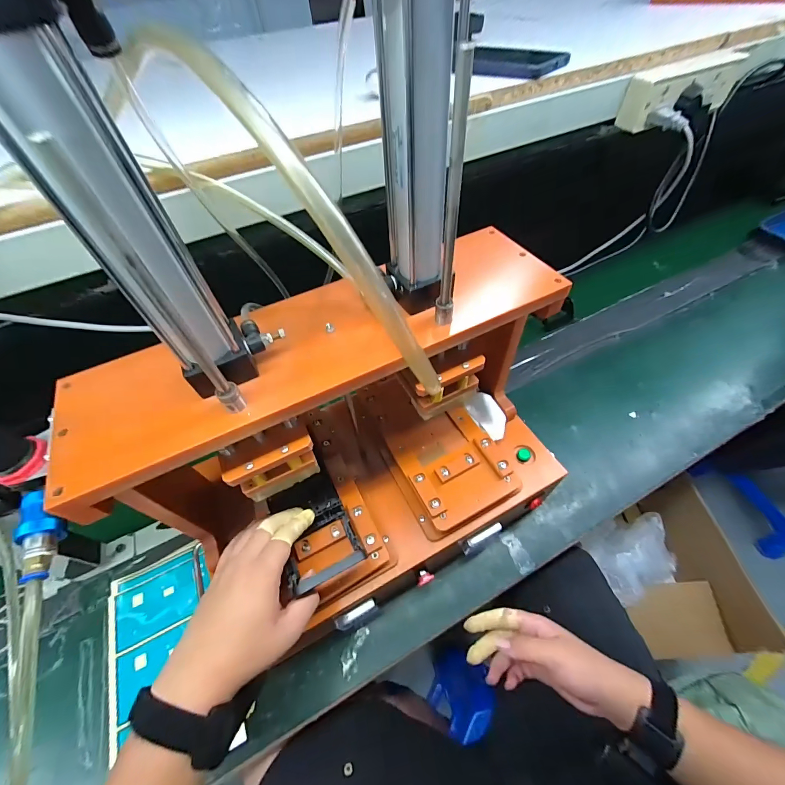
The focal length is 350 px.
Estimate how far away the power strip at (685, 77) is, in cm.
42.9
